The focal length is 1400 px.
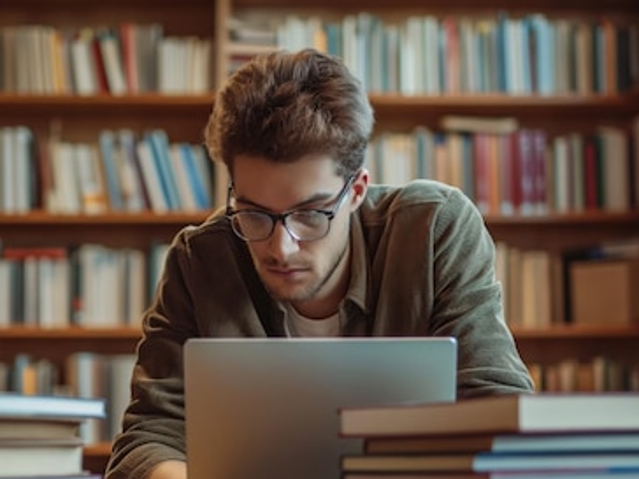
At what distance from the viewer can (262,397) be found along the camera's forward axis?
139cm

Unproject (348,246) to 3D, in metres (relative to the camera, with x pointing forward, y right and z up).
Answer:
(2.09, 0.04, -0.01)

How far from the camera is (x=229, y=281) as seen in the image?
2069mm

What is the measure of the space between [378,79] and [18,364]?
4.67 feet

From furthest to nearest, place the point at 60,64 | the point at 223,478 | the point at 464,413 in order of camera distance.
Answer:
the point at 60,64 > the point at 223,478 > the point at 464,413

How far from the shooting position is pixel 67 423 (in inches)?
45.2

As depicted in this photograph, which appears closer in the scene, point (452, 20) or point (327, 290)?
point (327, 290)

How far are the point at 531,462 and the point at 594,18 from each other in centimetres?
385

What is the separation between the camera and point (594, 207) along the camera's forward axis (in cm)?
445

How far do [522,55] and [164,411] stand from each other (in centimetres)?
271

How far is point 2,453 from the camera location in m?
1.06

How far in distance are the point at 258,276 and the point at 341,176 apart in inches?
9.9

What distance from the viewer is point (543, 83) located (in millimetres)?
4451

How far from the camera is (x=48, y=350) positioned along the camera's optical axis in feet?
14.4

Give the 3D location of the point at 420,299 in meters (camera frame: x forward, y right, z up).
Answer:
(2.03, 0.15, -0.09)

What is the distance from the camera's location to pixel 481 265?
2.07m

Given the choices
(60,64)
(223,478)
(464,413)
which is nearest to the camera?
(464,413)

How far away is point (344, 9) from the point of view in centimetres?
462

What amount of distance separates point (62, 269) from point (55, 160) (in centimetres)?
34

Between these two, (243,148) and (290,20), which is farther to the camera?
(290,20)

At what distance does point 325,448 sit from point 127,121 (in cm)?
323

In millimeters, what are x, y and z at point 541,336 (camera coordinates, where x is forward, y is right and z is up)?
(4393, 691, -301)

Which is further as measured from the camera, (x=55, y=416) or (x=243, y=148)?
(x=243, y=148)
